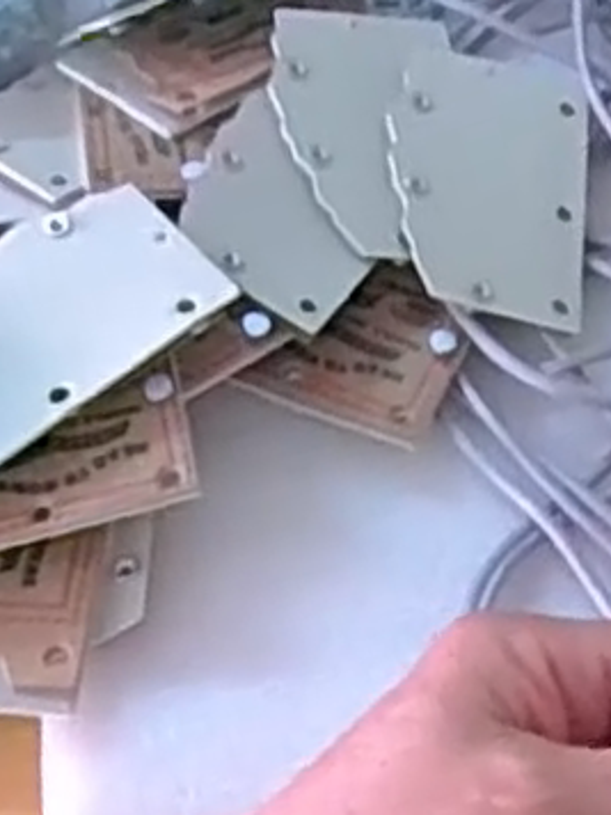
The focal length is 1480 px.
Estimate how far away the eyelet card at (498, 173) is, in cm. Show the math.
Edges: (485, 58), (485, 312)
Actual size ≈ 6.9 cm
Size in the image = 312 − 58 = 254 px
Depth = focal length × actual size ÷ size in the image = 1480 × 6.9 ÷ 254 = 40.2 cm
